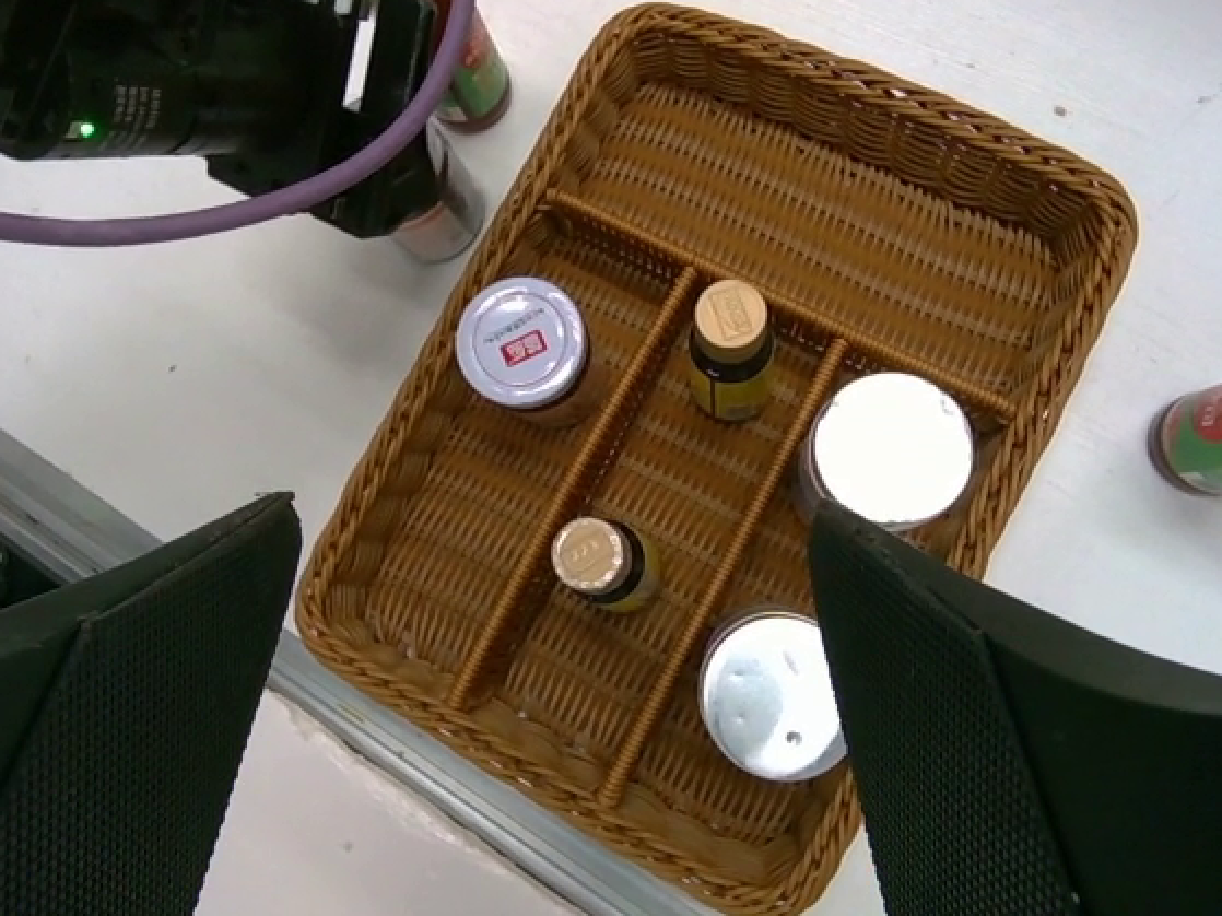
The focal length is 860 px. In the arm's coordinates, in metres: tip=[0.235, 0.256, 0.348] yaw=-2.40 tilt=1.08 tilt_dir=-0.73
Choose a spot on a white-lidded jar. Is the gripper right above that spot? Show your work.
White-lidded jar: pixel (521, 342)
Spot straight below the gripper: (680, 559)
Error right in the picture ~ -0.067 m
Error up in the picture ~ 0.098 m
Picture right, in the arm's axes = (cos(yaw), sin(yaw)) = (cos(-2.40), sin(-2.40)) = (-0.737, -0.675)
Picture up, in the arm's axes = (-sin(yaw), cos(yaw)) = (0.675, -0.737)
Move = error right * picture right + error up * picture up = -0.067 * (-0.737, -0.675) + 0.098 * (0.675, -0.737) = (0.116, -0.027) m
New position = tip + move = (0.235, 0.256) + (0.116, -0.027) = (0.351, 0.229) m
Distance to move = sqrt(0.116**2 + (-0.027)**2) = 0.119 m
Lined up (within 0.02 m)? 0.119 >= 0.02, so no
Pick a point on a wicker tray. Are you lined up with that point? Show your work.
Wicker tray: pixel (914, 235)
Spot straight below the gripper: (680, 559)
Error right in the picture ~ 0.132 m
Error up in the picture ~ 0.178 m
Picture right, in the arm's axes = (cos(yaw), sin(yaw)) = (cos(-2.40), sin(-2.40)) = (-0.737, -0.675)
Picture up, in the arm's axes = (-sin(yaw), cos(yaw)) = (0.675, -0.737)
Move = error right * picture right + error up * picture up = 0.132 * (-0.737, -0.675) + 0.178 * (0.675, -0.737) = (0.023, -0.220) m
New position = tip + move = (0.235, 0.256) + (0.023, -0.220) = (0.258, 0.036) m
Distance to move = sqrt(0.023**2 + (-0.220)**2) = 0.221 m
Lined up (within 0.02 m)? 0.221 >= 0.02, so no
